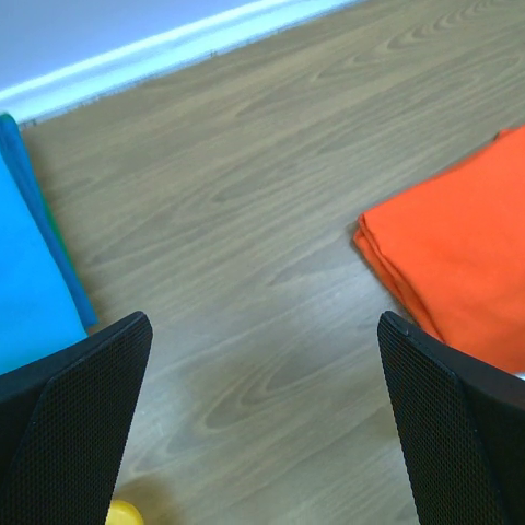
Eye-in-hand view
the cloth at 501,254 depth value: 16 inches.
required lateral move for the cloth at 501,254: Right.
